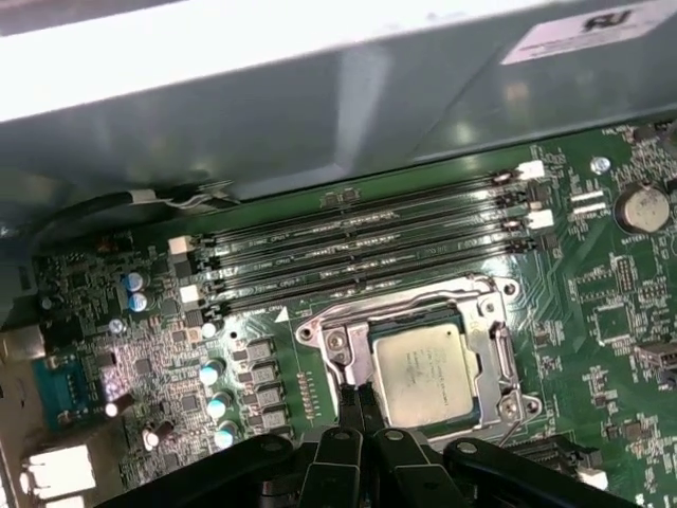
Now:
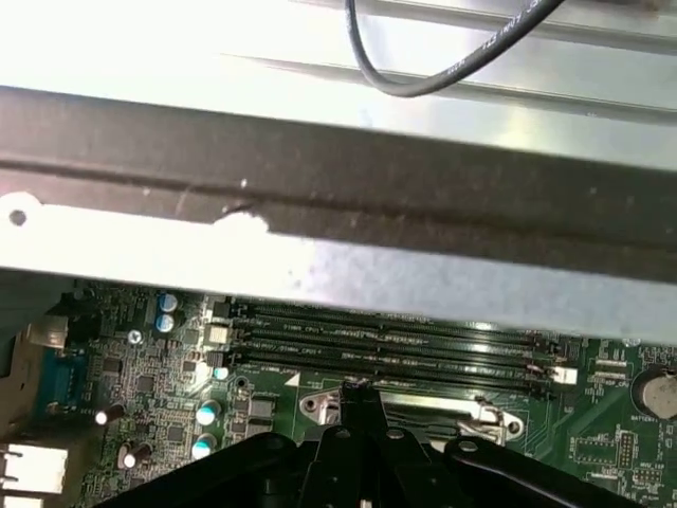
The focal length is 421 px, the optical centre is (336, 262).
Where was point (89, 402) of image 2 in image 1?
[98, 401]
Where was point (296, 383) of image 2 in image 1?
[286, 318]
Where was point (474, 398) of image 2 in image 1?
[462, 274]
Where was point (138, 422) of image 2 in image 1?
[150, 404]
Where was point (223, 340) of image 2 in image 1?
[196, 296]
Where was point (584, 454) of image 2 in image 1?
[585, 292]
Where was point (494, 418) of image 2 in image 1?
[487, 287]
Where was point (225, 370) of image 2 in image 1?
[211, 326]
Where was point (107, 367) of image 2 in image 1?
[101, 363]
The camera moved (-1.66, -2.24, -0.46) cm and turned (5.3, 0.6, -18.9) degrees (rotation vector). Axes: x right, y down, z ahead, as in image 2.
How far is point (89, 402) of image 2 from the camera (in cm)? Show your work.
Same point in image 1: (98, 401)
Lens distortion: small
Corrected for the turn = (98, 401) rotated by (-5.3, -0.6, 18.9) degrees = (46, 356)
Parallax in y = 356 − 402 = -46 px
Pixels from centre = 356 − 262 = 94 px
Depth = (focal length × move down − pixels from centre × move ahead) / parallax = (421 × (-2.24) − 94 × (-0.46)) / (-46) = (-943.04 − (-43.24)) / (-46) = -899.8 / (-46) = 19.6 cm
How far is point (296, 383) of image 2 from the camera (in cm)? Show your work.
Same point in image 1: (286, 318)
Lens distortion: small
Corrected for the turn = (286, 318) rotated by (-5.3, -0.6, 18.9) degrees = (259, 337)
Parallax in y = 337 − 383 = -46 px
Pixels from centre = 337 − 262 = 75 px
Depth = (focal length × move down − pixels from centre × move ahead) / parallax = (421 × (-2.24) − 75 × (-0.46)) / (-46) = (-943.04 − (-34.5)) / (-46) = -908.54 / (-46) = 19.8 cm
